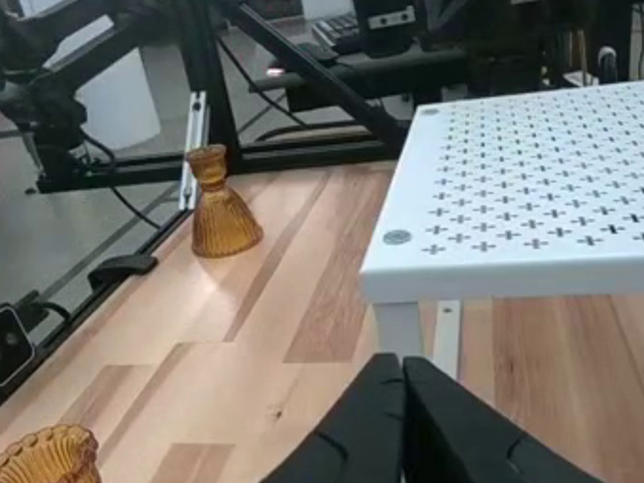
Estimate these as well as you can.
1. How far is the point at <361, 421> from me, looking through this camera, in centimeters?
8cm.
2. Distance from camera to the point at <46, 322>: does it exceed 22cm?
Yes.
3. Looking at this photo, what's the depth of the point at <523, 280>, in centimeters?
18cm.
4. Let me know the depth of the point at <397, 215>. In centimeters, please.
23cm.
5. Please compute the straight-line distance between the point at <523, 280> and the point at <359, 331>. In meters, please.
0.24m.
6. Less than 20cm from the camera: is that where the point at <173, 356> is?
No.
